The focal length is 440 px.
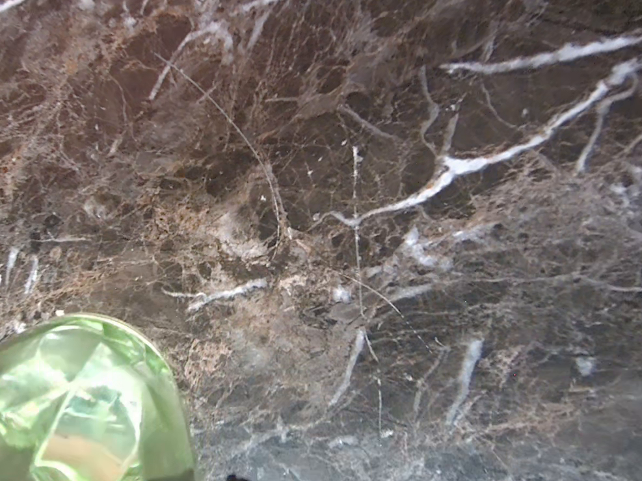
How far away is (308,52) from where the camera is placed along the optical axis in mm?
245

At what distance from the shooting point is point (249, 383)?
241 millimetres

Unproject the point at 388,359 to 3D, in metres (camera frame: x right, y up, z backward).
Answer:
(0.031, -0.058, -0.242)

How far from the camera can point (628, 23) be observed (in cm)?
24.7

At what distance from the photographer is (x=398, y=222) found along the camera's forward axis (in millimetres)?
244

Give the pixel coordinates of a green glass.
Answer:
(54, 459)

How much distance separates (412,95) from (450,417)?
152 mm

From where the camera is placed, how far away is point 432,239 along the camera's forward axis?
24.4 centimetres

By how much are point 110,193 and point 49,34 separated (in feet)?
0.343

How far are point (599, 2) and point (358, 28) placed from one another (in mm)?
104

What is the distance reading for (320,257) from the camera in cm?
24.3

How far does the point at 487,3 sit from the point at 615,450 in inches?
8.07

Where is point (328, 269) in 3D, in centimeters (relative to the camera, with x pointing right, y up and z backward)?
(0.1, -1.5, -24.3)

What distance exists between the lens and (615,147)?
246 millimetres

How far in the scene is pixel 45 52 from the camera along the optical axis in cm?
24.3
